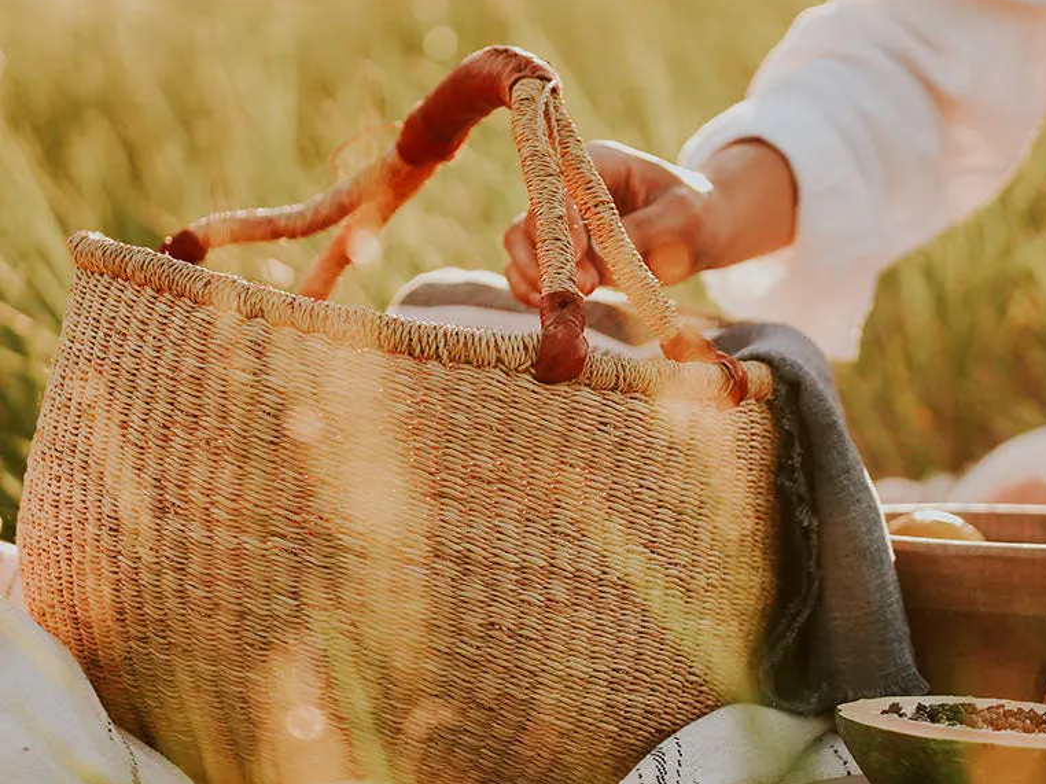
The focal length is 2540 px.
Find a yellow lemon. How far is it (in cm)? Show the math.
Position in the image: (935, 526)
Opposite edges: (892, 521), (986, 538)
Size in pixels = √((986 − 892)² + (538 − 521)²) = 96 px
Real size ≈ 5.6 cm
Distance from the camera = focal length × real size ÷ size in pixels = 2540 × 5.6 ÷ 96 = 148.2 cm
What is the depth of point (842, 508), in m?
1.37
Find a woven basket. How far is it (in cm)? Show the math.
Position in the image: (398, 504)
Opposite edges: (30, 466), (772, 537)
Size in pixels = √((772 − 30)² + (537 − 466)²) = 745 px
Real size ≈ 37.2 cm
Distance from the camera = focal length × real size ÷ size in pixels = 2540 × 37.2 ÷ 745 = 126.8 cm
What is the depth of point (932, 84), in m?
1.83
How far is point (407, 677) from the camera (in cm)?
126.1
